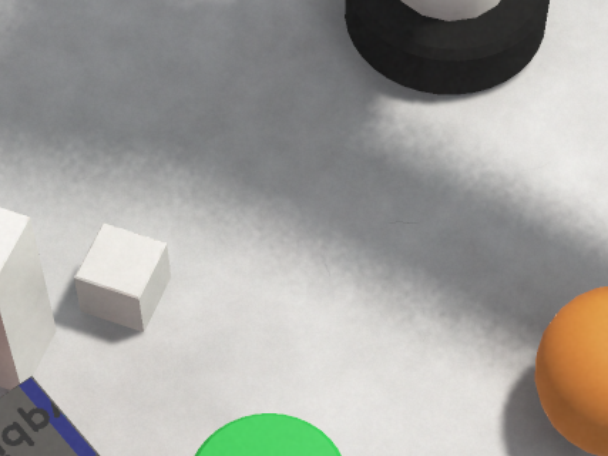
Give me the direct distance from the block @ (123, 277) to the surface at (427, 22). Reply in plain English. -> I'd say 19.7 cm.
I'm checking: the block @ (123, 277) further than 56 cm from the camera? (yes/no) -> Yes
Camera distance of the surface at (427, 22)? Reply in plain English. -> 90.5 cm, roughly.
